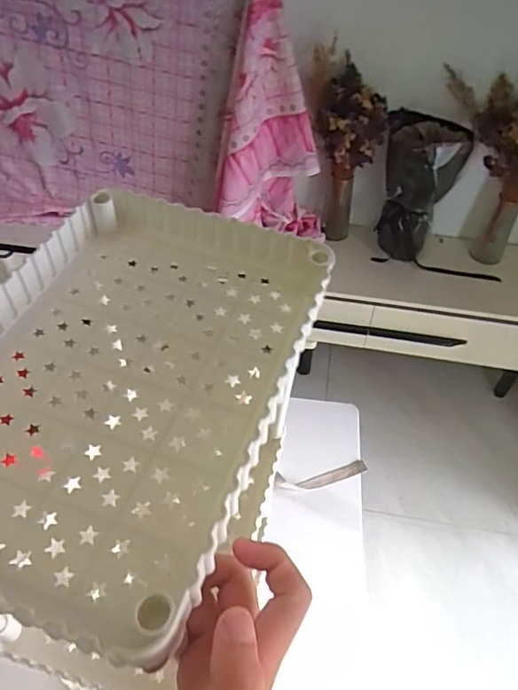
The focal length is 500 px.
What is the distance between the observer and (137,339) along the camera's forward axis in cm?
34.4

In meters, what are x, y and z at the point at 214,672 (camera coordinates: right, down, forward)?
(-0.018, 0.129, 0.198)

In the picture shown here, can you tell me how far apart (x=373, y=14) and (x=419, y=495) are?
4.372 ft

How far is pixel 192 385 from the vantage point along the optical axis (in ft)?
1.048

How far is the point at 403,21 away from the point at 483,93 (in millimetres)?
293

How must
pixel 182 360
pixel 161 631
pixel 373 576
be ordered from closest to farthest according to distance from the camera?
1. pixel 161 631
2. pixel 182 360
3. pixel 373 576

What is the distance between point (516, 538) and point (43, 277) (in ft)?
5.096

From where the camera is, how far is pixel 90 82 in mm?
1344

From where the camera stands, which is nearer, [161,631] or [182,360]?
[161,631]

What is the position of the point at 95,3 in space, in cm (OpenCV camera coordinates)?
(-39.1, -81.5, 120.2)

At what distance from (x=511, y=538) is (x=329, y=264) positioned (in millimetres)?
1445

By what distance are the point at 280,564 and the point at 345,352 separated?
152.2 cm

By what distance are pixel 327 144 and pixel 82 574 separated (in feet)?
4.501

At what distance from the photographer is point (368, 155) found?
1.346 metres

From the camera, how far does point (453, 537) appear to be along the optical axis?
1.468 meters

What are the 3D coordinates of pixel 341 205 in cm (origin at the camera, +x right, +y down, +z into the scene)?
(26.8, -45.7, 164.5)

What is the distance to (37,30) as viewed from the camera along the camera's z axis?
4.151 feet

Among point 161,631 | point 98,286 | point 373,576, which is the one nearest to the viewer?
point 161,631

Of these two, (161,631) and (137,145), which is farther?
(137,145)

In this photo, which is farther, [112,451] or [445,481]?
[445,481]

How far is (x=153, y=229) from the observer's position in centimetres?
40.4

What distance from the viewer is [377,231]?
5.204 feet

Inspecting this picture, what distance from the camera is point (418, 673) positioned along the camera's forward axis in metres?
1.276
